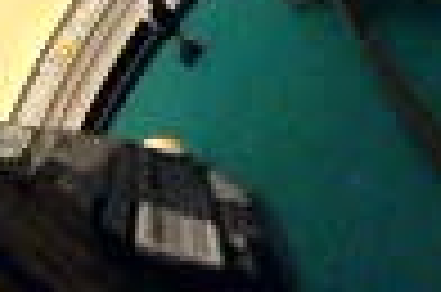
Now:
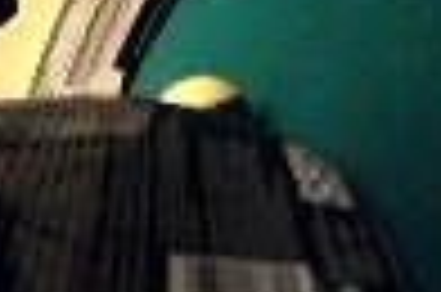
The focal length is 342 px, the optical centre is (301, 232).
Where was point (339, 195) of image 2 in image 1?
[240, 197]
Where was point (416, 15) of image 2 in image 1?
[293, 86]
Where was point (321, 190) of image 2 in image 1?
[228, 194]
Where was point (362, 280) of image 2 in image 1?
[247, 235]
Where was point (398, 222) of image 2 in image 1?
[273, 212]
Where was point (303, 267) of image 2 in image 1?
[210, 222]
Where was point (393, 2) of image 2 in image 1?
[282, 78]
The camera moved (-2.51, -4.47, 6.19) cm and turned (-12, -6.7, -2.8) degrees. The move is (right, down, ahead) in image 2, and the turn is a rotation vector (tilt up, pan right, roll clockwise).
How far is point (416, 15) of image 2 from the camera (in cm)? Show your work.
In image 1: (293, 86)
Lens distortion: too large to triangulate
Estimated depth ≈ 12.5 cm
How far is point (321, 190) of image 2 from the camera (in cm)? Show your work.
In image 1: (228, 194)
Lens distortion: small
Without the rotation = (228, 194) rotated by (12, 6.7, 2.8) degrees = (270, 117)
Shift in y = 117 − 190 = -73 px
Pixels from centre = 117 − 232 = -115 px
Depth = (focal length × move down − pixels from centre × move ahead) / shift = (342 × (-4.47) − (-115) × 6.19) / (-73) = (-1528.74 − (-711.85)) / (-73) = -816.89 / (-73) = 11.2 cm
